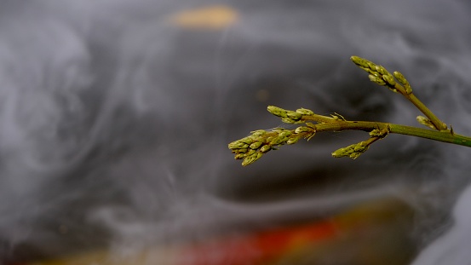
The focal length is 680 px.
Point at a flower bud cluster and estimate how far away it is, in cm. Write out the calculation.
Pixel: (266, 142)
Edge pixels: (232, 152), (313, 129)
Apparent span = √((313 - 232)² + (152 - 129)²) = 84 px
Physical span ≈ 3.3 cm
Depth = focal length · physical span / apparent span = 680 · 3.3 / 84 = 26.7 cm
